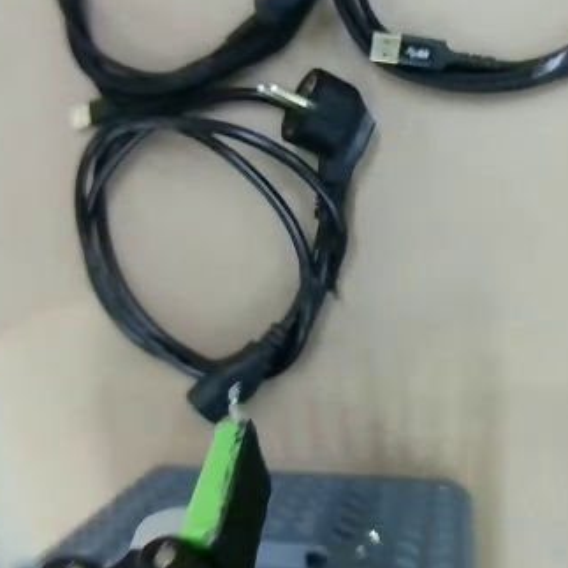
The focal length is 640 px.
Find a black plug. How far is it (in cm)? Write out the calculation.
Position in the image: (331, 127)
Edges: (289, 109), (366, 147)
Span in the image = √((366 − 289)² + (147 − 109)²) = 86 px
True span ≈ 3.9 cm
Depth = focal length × true span / span in the image = 640 × 3.9 / 86 = 29.0 cm
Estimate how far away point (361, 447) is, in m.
0.34
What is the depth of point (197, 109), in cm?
32.1
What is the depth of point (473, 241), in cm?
30.4
